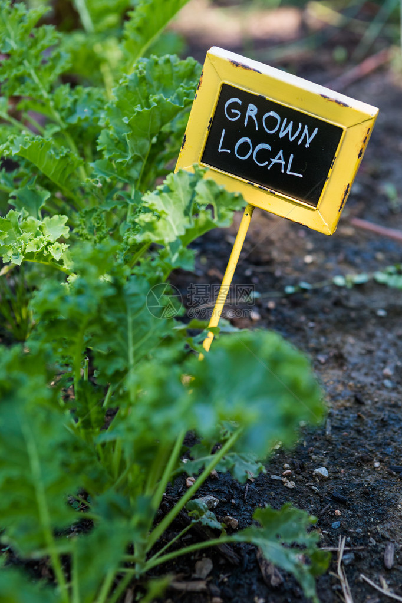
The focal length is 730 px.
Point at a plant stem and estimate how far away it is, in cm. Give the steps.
Position in the image: (191, 491)
Edges: (146, 549), (240, 428)
Apparent size = sqrt((240 - 146)^2 + (549 - 428)^2) = 153 px
Physical size: about 7.3 cm
Depth = focal length * physical size / apparent size = 730 * 7.3 / 153 = 34.8 cm
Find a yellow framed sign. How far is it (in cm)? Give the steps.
Position in the image: (275, 138)
Edges: (197, 94), (351, 182)
Apparent size = sqrt((351 - 197)^2 + (182 - 94)^2) = 177 px
Physical size: about 10.1 cm
Depth = focal length * physical size / apparent size = 730 * 10.1 / 177 = 41.7 cm
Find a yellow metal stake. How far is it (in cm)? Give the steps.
Position in the image: (228, 276)
Edges: (202, 359), (250, 204)
Apparent size = sqrt((250 - 202)^2 + (359 - 204)^2) = 162 px
Physical size: about 9.5 cm
Depth = focal length * physical size / apparent size = 730 * 9.5 / 162 = 42.8 cm
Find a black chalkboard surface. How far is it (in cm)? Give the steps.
Position in the image: (270, 144)
Edges: (211, 119), (329, 169)
Apparent size = sqrt((329 - 211)^2 + (169 - 119)^2) = 128 px
Physical size: about 7.4 cm
Depth = focal length * physical size / apparent size = 730 * 7.4 / 128 = 42.2 cm
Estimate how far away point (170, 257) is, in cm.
36.2
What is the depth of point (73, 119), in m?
0.50
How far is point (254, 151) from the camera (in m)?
0.42
